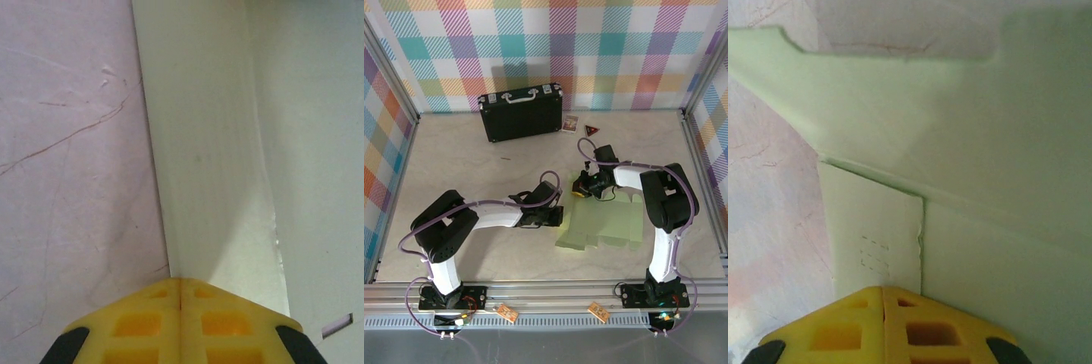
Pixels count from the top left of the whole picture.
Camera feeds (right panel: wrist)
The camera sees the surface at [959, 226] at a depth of 0.068 meters.
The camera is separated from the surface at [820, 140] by 0.087 meters.
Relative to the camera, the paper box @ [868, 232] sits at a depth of 0.087 meters.
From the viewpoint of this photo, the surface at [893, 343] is 0.061 meters away.
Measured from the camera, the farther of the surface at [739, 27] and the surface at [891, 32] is the surface at [739, 27].
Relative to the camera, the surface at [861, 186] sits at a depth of 0.082 meters.
